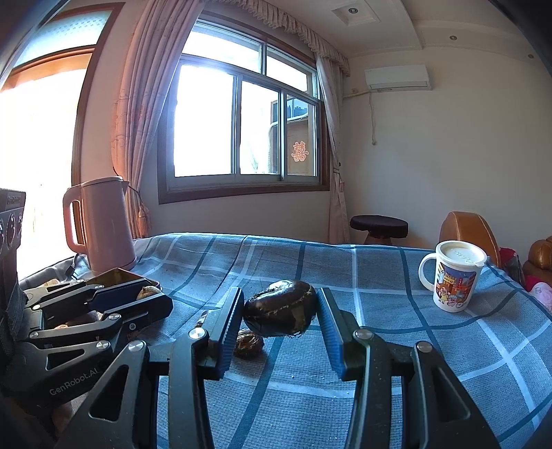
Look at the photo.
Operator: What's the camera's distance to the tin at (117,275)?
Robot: 31.6 centimeters.
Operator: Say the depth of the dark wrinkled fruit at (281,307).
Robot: 9.9 centimeters.
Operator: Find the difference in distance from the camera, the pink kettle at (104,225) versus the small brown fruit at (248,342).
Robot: 15.5 centimeters.
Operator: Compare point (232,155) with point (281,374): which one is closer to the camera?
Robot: Point (281,374).
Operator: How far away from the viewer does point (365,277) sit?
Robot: 35.7 centimeters.
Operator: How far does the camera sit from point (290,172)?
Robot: 204.5 centimeters.
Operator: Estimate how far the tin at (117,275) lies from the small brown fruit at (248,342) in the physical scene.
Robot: 29.9 centimeters.
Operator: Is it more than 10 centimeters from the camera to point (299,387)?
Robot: Yep.
